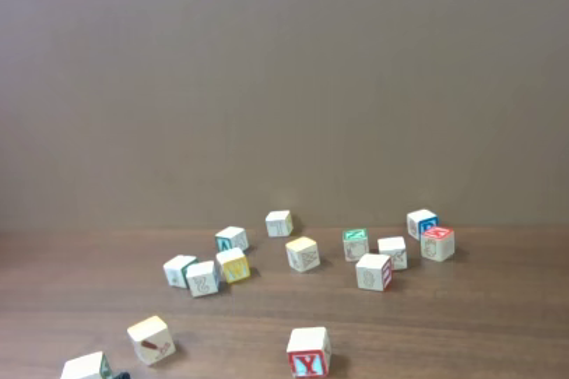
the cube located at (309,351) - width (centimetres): 4
